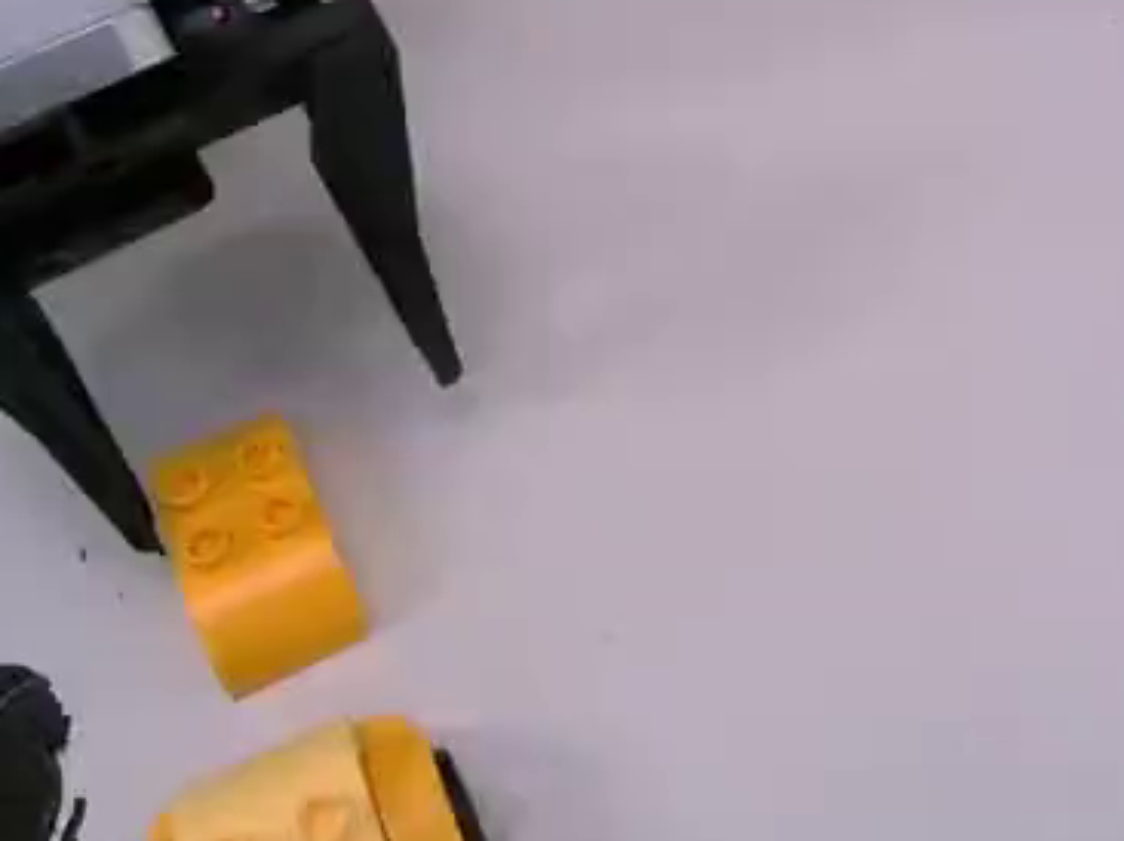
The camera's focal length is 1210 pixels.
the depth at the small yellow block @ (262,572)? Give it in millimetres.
247 millimetres
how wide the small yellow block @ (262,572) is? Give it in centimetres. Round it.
3 centimetres
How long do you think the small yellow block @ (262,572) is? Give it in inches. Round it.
2 inches
